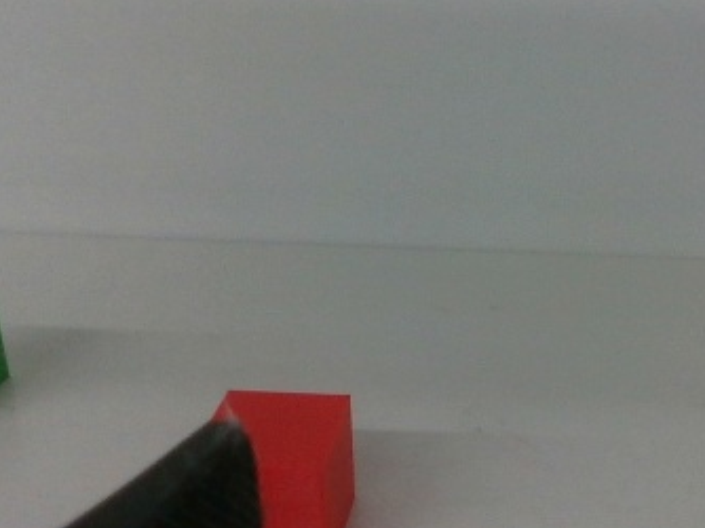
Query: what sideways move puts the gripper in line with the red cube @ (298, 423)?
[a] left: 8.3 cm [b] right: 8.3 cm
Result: a
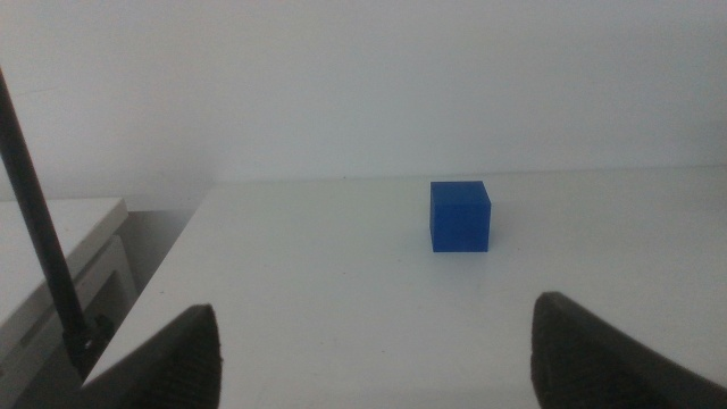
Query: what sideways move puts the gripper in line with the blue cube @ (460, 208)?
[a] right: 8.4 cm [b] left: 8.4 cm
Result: a
